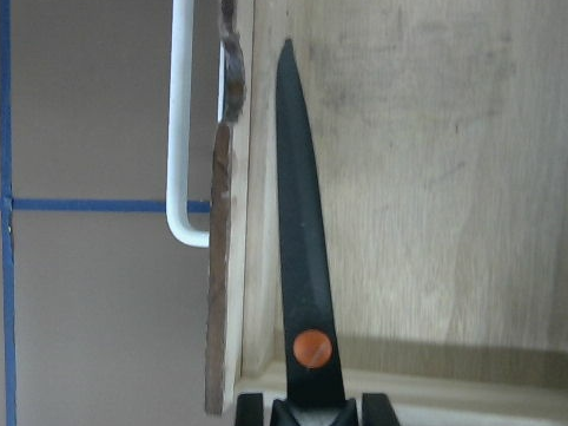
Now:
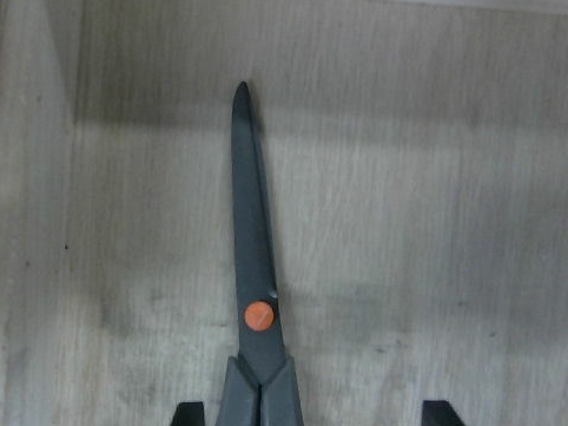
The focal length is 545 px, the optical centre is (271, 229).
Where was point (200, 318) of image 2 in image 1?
[371, 47]
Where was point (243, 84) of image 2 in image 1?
out of view
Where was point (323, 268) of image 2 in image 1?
[450, 6]
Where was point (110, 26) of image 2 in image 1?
out of view
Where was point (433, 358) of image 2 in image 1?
[527, 56]
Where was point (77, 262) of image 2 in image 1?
[293, 22]
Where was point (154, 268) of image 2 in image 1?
[341, 19]
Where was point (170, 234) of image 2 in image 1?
out of view
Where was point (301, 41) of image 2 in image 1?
out of view
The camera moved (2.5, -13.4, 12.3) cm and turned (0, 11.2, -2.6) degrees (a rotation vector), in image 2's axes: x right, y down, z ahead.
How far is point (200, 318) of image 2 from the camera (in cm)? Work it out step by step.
Match in image 1: (371, 47)
Lens distortion: small
Without the rotation = (371, 47) rotated by (0, -11.2, 2.6) degrees = (271, 52)
Shift in y = 52 − 318 = -266 px
Pixels from centre = 52 − 229 = -177 px
Depth = (focal length × move down − pixels from centre × move ahead) / shift = (545 × (-13.4) − (-177) × 12.3) / (-266) = (-7303 − (-2177.1)) / (-266) = -5125.9 / (-266) = 19.3 cm
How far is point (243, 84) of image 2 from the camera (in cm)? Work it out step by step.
Match in image 1: out of view, so can't triangulate
Depth ≈ 19.0 cm
